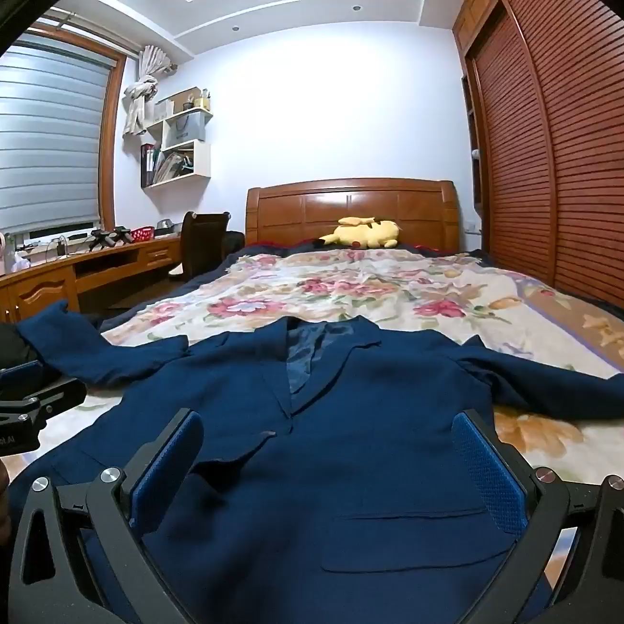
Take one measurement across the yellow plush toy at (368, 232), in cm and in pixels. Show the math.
Actual span ≈ 36.7 cm
Edge pixels: (334, 232), (398, 233)
Span in pixels = sqrt((398 - 334)^2 + (233 - 232)^2) = 64 px
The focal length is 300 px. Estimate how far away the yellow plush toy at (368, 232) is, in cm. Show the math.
Distance from the camera = focal length * actual span / span in pixels = 300 * 36.7 / 64 = 172.0 cm
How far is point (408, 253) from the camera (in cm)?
148.8
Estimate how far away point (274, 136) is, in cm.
174.3
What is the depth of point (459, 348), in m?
0.39
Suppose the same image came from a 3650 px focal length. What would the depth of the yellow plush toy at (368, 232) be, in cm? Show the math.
Distance from the camera = focal length * actual span / span in pixels = 3650 * 36.7 / 64 = 2093.0 cm
